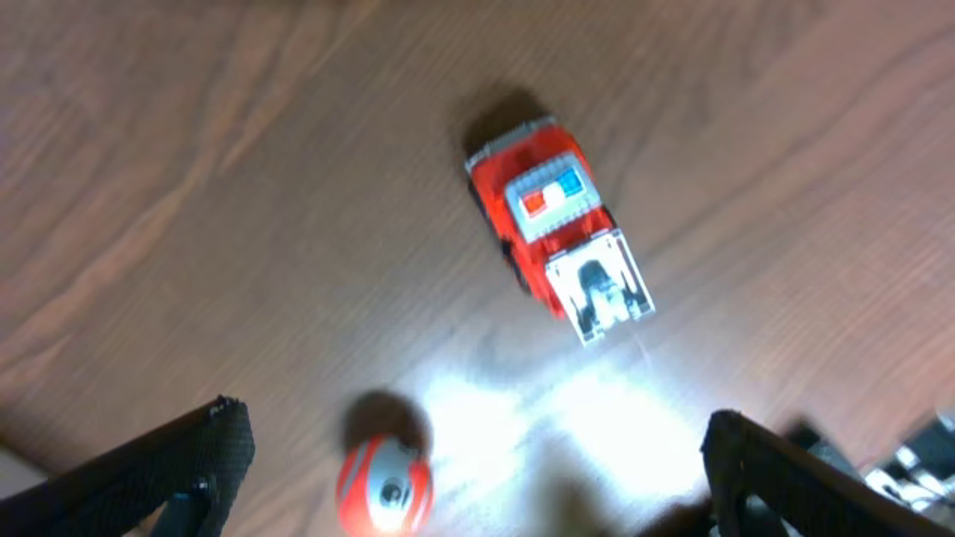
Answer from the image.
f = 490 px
Coming at the red toy car from the side opposite the gripper: is that from the right or left in the image?
A) left B) right
B
Swiping the round red toy away from the gripper: right or left, from the camera's view?
A) left B) right
A
If the gripper were lined up over the red toy car but meant to reach the round red toy, which way should it shift in the image, left or right?
A) left B) right
A
